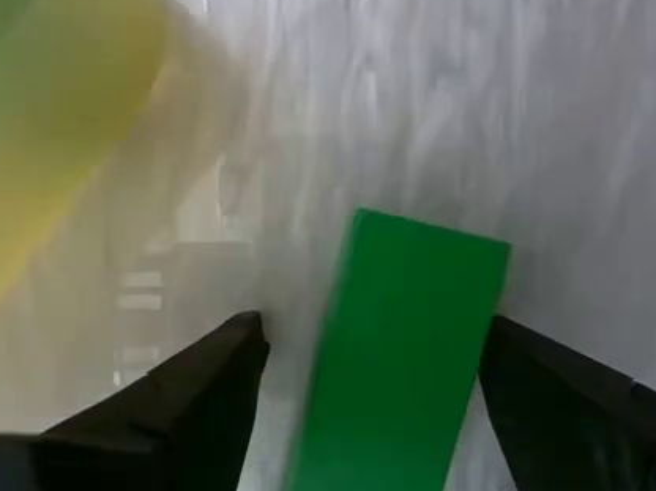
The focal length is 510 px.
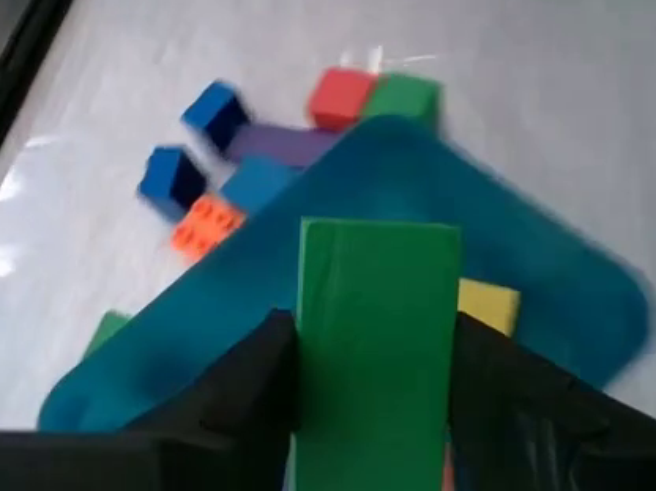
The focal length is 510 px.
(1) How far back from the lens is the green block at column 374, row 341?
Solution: 9.1cm
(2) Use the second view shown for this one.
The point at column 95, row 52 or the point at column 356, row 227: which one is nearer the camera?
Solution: The point at column 356, row 227
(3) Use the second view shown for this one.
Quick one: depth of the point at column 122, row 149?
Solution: 33.0cm
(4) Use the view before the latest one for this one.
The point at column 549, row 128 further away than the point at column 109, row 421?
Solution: Yes
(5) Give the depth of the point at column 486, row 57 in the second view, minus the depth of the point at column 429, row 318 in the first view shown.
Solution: 19.3cm
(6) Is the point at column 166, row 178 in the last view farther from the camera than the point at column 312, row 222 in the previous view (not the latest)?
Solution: Yes
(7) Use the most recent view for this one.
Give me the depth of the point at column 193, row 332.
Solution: 20.7cm
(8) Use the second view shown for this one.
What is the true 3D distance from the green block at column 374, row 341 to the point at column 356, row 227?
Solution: 2.1cm
